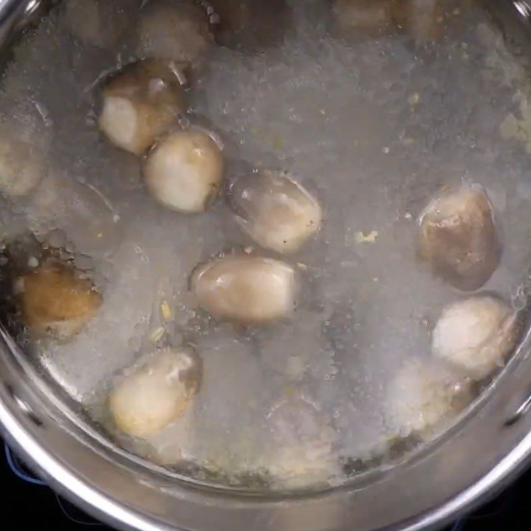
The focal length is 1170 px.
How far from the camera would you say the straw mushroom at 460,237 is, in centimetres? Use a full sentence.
Relative to the camera, the straw mushroom at 460,237 sits at a depth of 39.2 cm.
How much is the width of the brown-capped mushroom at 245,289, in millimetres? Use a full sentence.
The real width of the brown-capped mushroom at 245,289 is roughly 23 mm.
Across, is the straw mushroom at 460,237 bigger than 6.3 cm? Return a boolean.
False
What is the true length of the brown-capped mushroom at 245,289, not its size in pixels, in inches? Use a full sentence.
Measured along its longest side, the brown-capped mushroom at 245,289 is about 1.4 in.
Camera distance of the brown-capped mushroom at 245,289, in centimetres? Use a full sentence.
The z-distance from the camera to the brown-capped mushroom at 245,289 is 39.1 cm.
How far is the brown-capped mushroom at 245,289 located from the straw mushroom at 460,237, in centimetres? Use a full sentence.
The vector from the brown-capped mushroom at 245,289 to the straw mushroom at 460,237 has a length of 7.4 cm.
